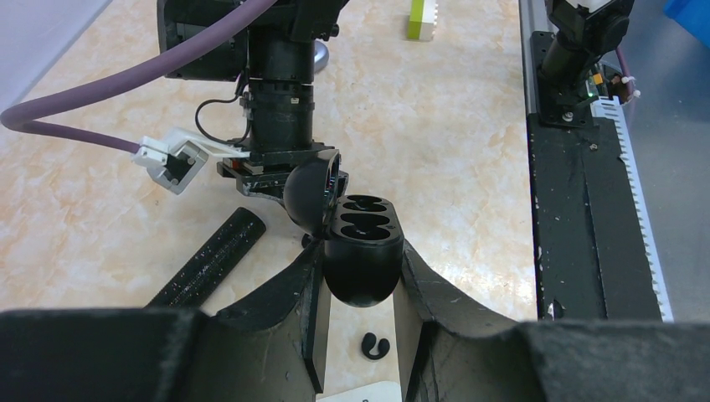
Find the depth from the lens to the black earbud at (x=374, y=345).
About 343 millimetres.
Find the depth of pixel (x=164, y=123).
About 488 millimetres.
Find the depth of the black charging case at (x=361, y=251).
About 98 millimetres.
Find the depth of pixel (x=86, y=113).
About 497 millimetres.
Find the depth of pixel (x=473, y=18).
About 612 millimetres.
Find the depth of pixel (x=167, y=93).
About 517 millimetres.
